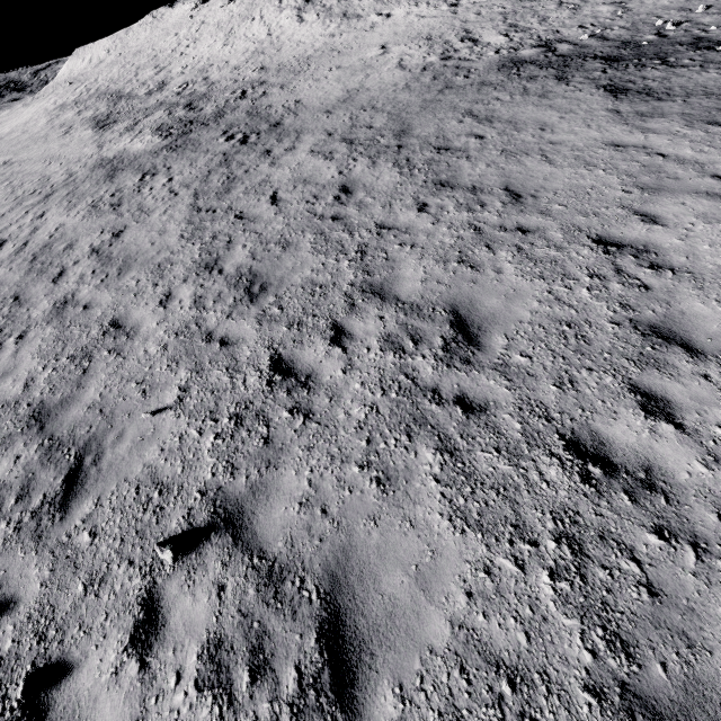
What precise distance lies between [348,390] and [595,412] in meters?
2.99

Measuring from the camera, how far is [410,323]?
18.5ft

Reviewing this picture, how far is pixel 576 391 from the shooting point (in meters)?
4.36

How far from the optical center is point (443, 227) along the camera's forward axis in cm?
733

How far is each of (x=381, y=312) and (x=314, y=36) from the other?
99.2ft

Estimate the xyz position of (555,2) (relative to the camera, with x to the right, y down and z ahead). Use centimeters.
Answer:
(1056, -1933, 1948)

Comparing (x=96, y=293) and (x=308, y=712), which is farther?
(x=96, y=293)

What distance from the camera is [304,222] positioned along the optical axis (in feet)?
28.1

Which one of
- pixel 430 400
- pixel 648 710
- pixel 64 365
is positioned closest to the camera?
pixel 648 710

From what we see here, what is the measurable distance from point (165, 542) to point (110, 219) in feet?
36.4

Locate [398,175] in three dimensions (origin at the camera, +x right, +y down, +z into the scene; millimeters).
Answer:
(979, -4807, 9352)

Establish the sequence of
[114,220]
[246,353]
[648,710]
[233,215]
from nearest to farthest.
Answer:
[648,710], [246,353], [233,215], [114,220]

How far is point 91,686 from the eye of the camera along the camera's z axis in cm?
329

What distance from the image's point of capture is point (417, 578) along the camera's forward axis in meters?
3.37

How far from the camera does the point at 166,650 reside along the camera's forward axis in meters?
3.36

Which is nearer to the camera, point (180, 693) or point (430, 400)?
point (180, 693)

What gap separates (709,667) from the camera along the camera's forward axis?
267 centimetres

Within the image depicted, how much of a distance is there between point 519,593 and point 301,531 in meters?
2.15

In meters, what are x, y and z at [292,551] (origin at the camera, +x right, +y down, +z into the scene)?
(-0.71, 1.98, 3.73)

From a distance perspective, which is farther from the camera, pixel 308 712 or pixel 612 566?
pixel 612 566

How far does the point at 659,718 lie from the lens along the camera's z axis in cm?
255

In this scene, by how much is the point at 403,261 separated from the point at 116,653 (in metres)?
6.52

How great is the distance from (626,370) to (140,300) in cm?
867
